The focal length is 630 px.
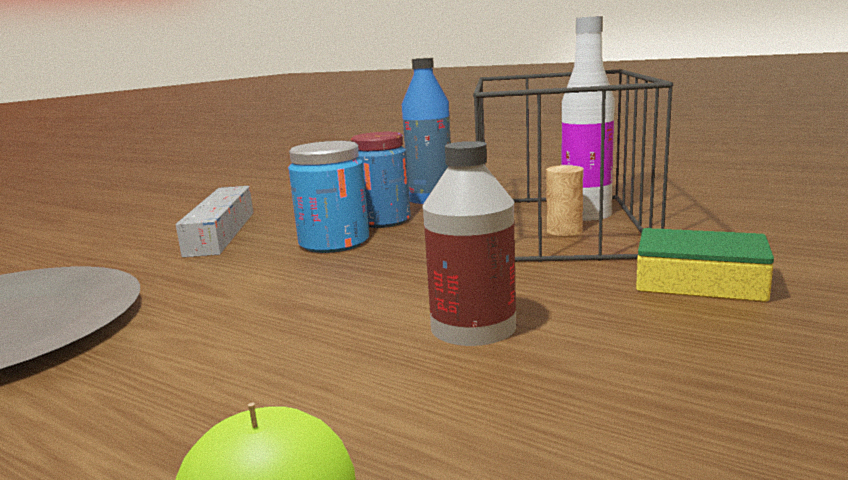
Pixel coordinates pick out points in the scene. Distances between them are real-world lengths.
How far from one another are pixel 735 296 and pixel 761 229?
211 mm

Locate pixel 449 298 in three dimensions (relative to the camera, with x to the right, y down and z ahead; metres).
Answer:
(0.019, 0.043, 0.455)

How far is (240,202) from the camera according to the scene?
2.681ft

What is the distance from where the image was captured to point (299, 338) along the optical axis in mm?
491

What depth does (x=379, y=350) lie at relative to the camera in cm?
46.4

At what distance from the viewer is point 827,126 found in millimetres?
1280

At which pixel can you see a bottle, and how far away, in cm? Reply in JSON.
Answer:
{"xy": [425, 130], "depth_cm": 84.2}

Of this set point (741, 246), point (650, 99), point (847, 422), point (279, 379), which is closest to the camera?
point (847, 422)

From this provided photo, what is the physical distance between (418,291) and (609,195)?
30.8 centimetres

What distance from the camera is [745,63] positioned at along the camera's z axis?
3.35 m

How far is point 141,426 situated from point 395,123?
1470mm

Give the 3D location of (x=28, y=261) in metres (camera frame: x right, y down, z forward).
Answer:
(-0.463, 0.025, 0.732)

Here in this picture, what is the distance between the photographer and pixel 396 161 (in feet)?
2.47

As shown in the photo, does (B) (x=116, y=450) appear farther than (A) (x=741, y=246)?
No

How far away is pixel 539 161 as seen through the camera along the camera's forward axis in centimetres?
59.1

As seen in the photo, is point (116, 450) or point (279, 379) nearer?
point (116, 450)

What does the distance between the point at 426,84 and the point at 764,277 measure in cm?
49.4

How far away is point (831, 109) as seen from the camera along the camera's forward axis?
1508mm
